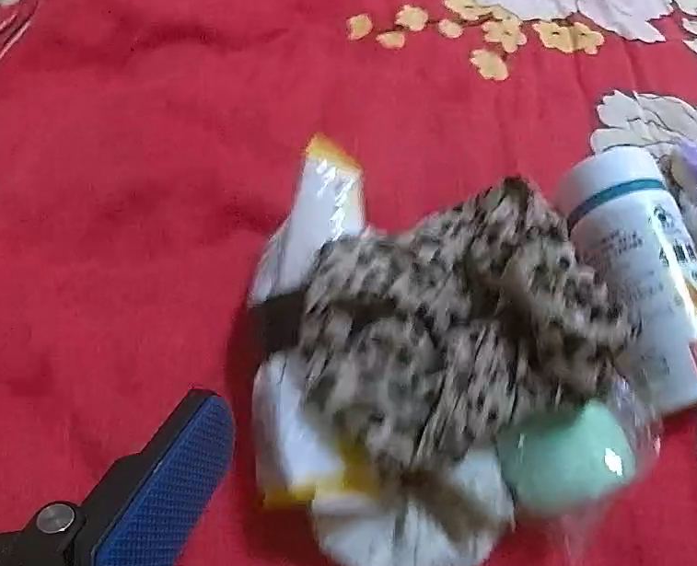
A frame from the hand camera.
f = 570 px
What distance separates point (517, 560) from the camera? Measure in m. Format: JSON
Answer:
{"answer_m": 0.173}
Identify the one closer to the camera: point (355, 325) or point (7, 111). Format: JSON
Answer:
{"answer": "point (355, 325)"}
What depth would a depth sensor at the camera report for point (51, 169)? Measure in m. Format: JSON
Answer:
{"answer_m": 0.260}
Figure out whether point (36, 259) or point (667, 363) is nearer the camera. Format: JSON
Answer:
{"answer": "point (667, 363)"}
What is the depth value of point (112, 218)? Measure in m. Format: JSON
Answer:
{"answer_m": 0.243}
